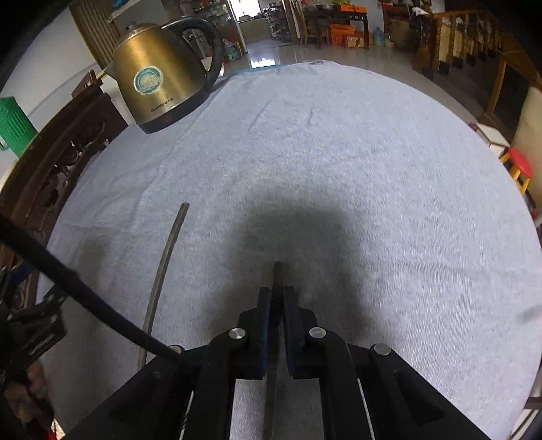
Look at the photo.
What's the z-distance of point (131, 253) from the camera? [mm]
Estimated at 175 mm.
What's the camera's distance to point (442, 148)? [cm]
That's 15.9 cm.
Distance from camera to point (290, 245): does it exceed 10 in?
no
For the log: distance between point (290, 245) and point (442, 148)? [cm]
Estimated: 20.6 cm.
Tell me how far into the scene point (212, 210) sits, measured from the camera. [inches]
6.9 in.
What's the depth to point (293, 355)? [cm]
The depth is 6.9 cm.
